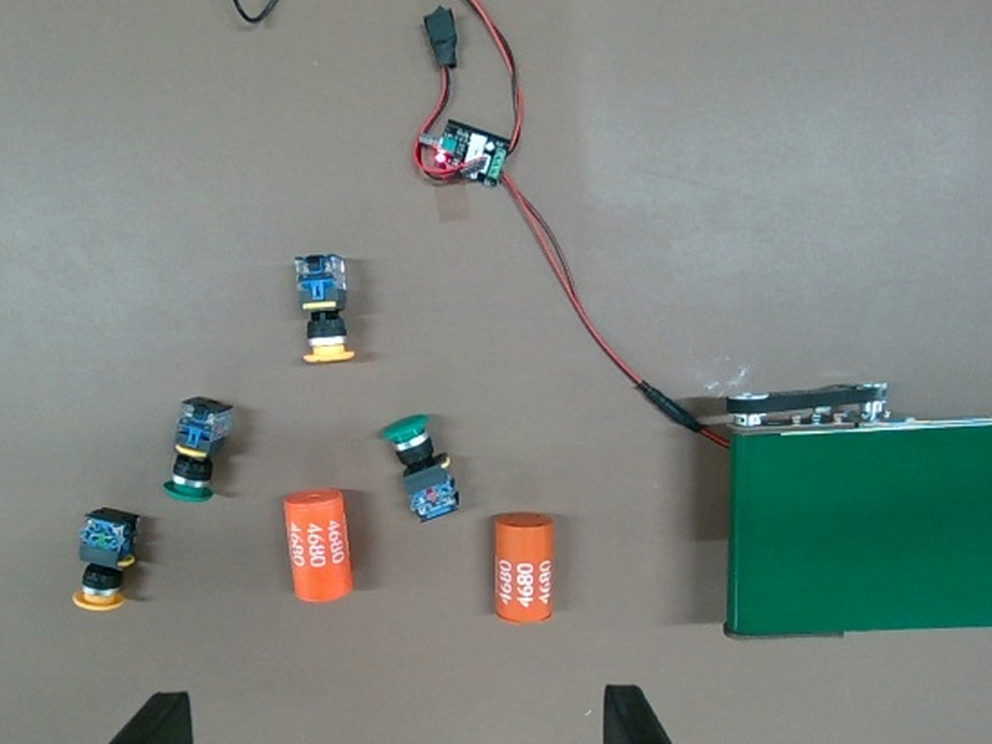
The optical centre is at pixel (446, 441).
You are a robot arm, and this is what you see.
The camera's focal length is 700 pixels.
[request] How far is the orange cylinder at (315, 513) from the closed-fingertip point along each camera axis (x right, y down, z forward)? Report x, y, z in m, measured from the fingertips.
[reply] (-0.090, -0.007, 0.371)
